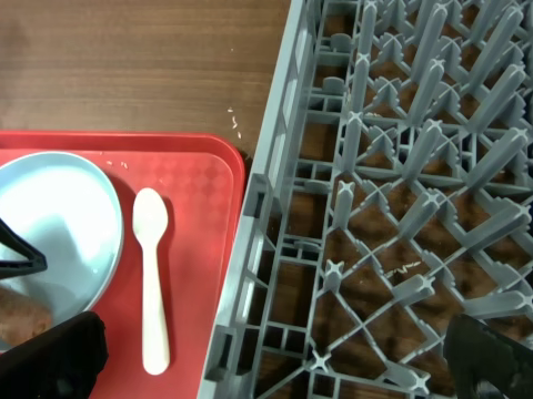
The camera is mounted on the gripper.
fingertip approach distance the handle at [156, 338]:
14.6 centimeters
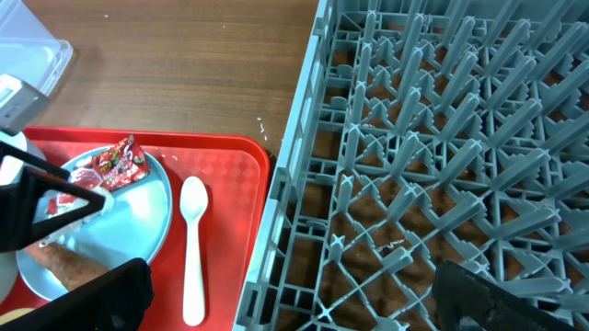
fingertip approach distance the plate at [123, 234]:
20.9 centimeters
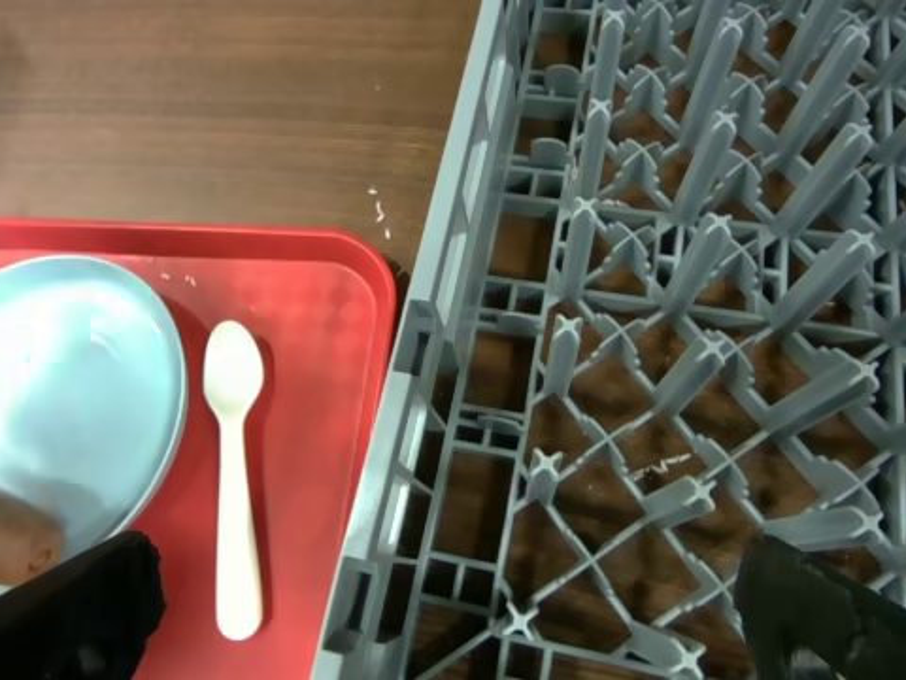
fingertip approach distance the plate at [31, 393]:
22.9 centimeters
